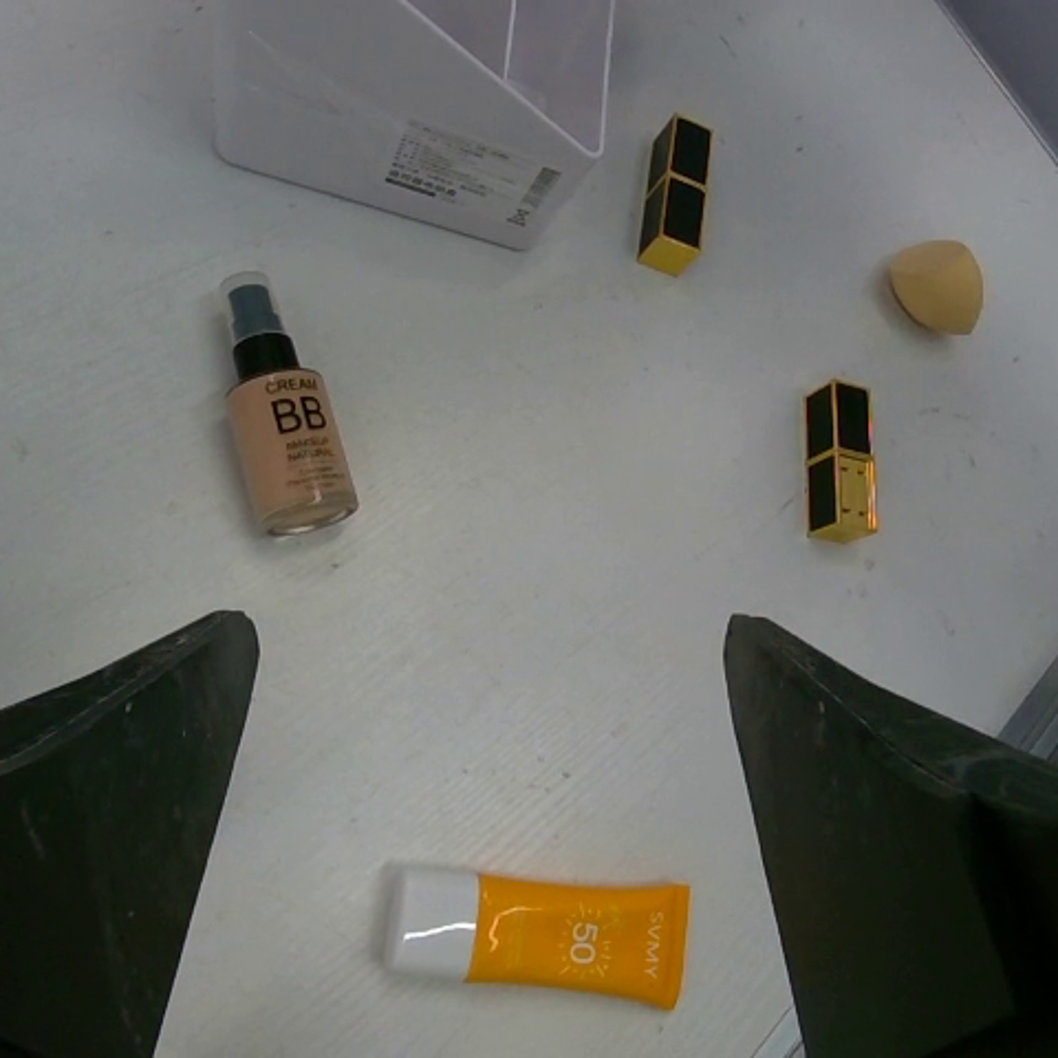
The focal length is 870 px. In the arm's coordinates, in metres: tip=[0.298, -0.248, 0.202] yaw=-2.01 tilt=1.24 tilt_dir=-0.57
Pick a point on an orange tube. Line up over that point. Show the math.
Orange tube: pixel (538, 929)
Where the gripper would land: (320, 734)
Error right in the image: about 0.078 m
Error up in the image: about -0.066 m
Image right, in the arm's axes = (cos(yaw), sin(yaw)) = (cos(-2.01), sin(-2.01)) = (-0.425, -0.905)
Image up, in the arm's axes = (-sin(yaw), cos(yaw)) = (0.905, -0.425)
Move = error right * image right + error up * image up = 0.078 * (-0.425, -0.905) + (-0.066) * (0.905, -0.425) = (-0.093, -0.043) m
Target = tip + move = (0.298, -0.248) + (-0.093, -0.043) = (0.205, -0.291) m
Distance to move = sqrt((-0.093)^2 + (-0.043)^2) = 0.102 m
Lined up already (within 0.02 m)? 0.102 >= 0.02, so no
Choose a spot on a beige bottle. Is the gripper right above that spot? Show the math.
Beige bottle: pixel (287, 430)
Where the gripper would land: (320, 734)
Error right in the image: about -0.025 m
Error up in the image: about 0.098 m
Image right, in the arm's axes = (cos(yaw), sin(yaw)) = (cos(-2.01), sin(-2.01)) = (-0.425, -0.905)
Image up, in the arm's axes = (-sin(yaw), cos(yaw)) = (0.905, -0.425)
Move = error right * image right + error up * image up = -0.025 * (-0.425, -0.905) + 0.098 * (0.905, -0.425) = (0.099, -0.019) m
Target = tip + move = (0.298, -0.248) + (0.099, -0.019) = (0.397, -0.267) m
Distance to move = sqrt(0.099^2 + (-0.019)^2) = 0.101 m
Lined up (within 0.02 m)? 0.101 >= 0.02, so no
